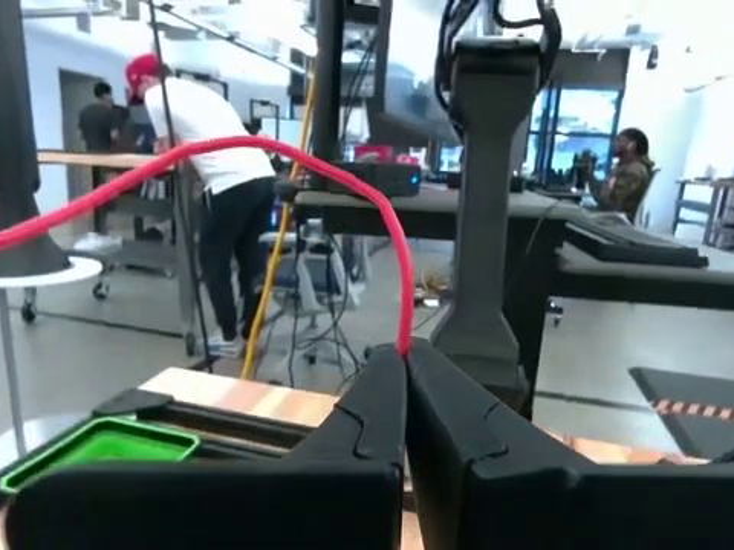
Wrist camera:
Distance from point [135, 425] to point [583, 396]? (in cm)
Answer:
Looks like 224.9 centimetres.
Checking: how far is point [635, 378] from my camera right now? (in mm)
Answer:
It's about 2506 millimetres away.
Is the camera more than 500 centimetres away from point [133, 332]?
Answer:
Nope.
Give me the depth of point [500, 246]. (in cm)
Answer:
Point [500, 246] sits about 40.7 centimetres away.
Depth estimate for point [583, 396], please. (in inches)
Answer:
Looks like 90.4 inches.
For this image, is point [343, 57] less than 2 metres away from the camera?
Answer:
Yep.
